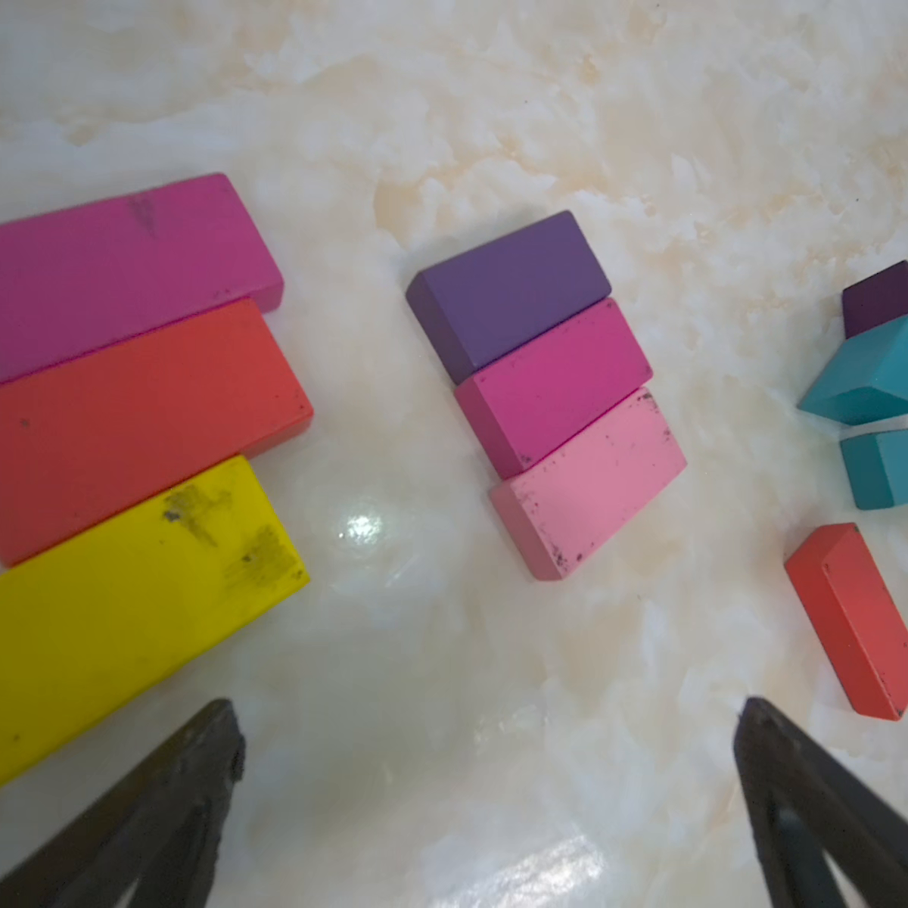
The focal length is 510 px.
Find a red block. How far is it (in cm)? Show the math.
Pixel: (833, 572)
Opposite edges: (821, 641), (895, 606)
Size in pixels = √((895 − 821)² + (641 − 606)²) = 82 px
Physical size ≈ 3.1 cm
Depth = focal length × physical size ÷ size in pixels = 510 × 3.1 ÷ 82 = 19.3 cm
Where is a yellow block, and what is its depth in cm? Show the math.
Pixel: (46, 648)
Opposite edges: (58, 545), (141, 692)
Size in pixels = √((141 − 58)² + (692 − 545)²) = 169 px
Physical size ≈ 2.9 cm
Depth = focal length × physical size ÷ size in pixels = 510 × 2.9 ÷ 169 = 8.8 cm
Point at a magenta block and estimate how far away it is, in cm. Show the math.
Pixel: (46, 288)
Opposite edges: (77, 207), (114, 343)
Size in pixels = √((114 − 77)² + (343 − 207)²) = 141 px
Physical size ≈ 2.8 cm
Depth = focal length × physical size ÷ size in pixels = 510 × 2.8 ÷ 141 = 10.1 cm
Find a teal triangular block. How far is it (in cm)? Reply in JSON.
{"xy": [869, 386], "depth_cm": 19.2}
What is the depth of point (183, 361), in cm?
10.7
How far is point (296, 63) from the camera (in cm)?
15.0
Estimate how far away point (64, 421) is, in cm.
9.6
